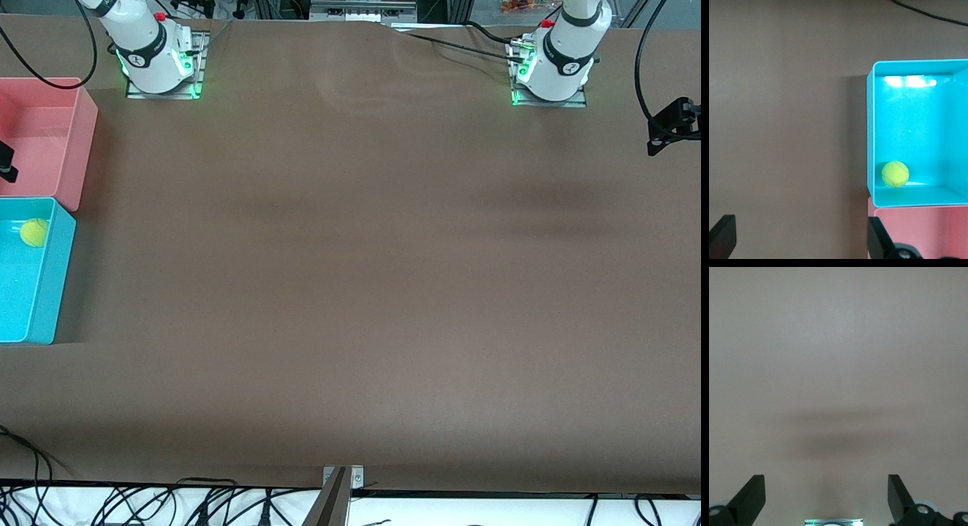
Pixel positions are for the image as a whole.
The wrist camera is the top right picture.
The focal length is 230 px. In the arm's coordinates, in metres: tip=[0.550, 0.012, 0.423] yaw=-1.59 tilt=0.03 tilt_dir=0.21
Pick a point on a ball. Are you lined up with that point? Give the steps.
Ball: at (895, 174)
Going straight down, the gripper lands at: (814, 149)
Error right in the picture ≈ 0.197 m
Error up in the picture ≈ -0.058 m
Picture right, in the arm's axes = (cos(yaw), sin(yaw)) = (cos(-1.59), sin(-1.59)) = (-0.019, -1.000)
Picture up, in the arm's axes = (-sin(yaw), cos(yaw)) = (1.000, -0.019)
Move = error right × picture right + error up × picture up = 0.197 × (-0.019, -1.000) + (-0.058) × (1.000, -0.019) = (-0.062, -0.196) m
Target = tip + move = (0.550, 0.012) + (-0.062, -0.196) = (0.488, -0.184) m
Distance to move = √((-0.062)² + (-0.196)²) = 0.206 m
Lined up (within 0.02 m)? 0.206 ≥ 0.02, so no
